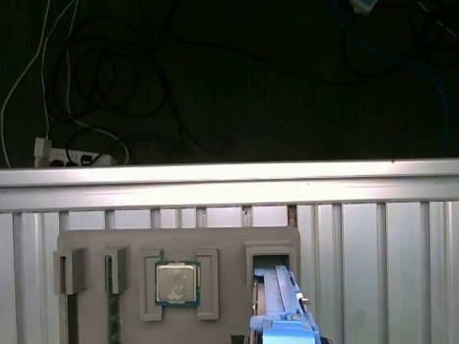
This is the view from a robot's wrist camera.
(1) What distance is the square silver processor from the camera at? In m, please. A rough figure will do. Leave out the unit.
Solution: 0.31
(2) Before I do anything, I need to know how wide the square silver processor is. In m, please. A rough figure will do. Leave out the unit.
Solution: 0.03
